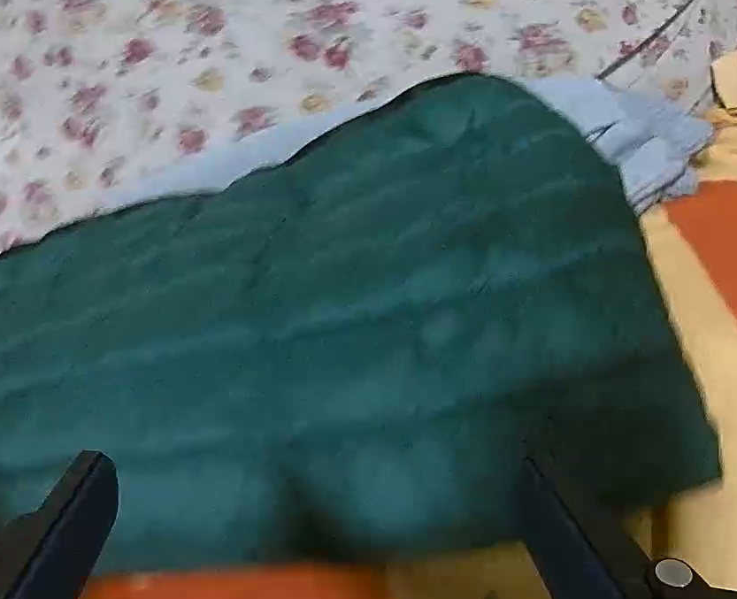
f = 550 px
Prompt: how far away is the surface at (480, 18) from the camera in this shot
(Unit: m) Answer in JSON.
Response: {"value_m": 0.424}

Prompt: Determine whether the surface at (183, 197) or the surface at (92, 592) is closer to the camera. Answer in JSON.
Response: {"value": "surface at (92, 592)"}

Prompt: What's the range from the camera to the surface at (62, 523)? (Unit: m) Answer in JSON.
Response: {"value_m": 0.079}

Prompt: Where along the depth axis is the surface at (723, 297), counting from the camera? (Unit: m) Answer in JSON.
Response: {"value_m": 0.262}

